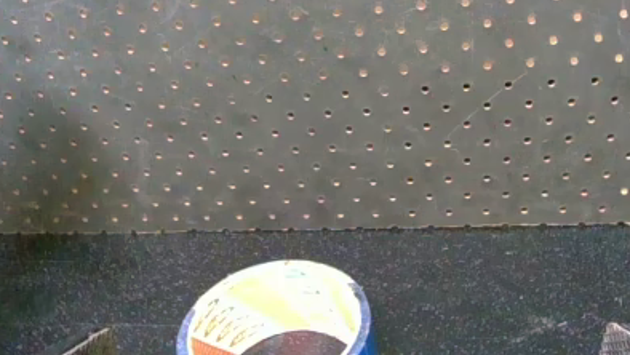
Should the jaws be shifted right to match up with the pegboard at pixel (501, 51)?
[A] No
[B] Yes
B
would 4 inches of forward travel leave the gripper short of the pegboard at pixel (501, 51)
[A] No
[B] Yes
B
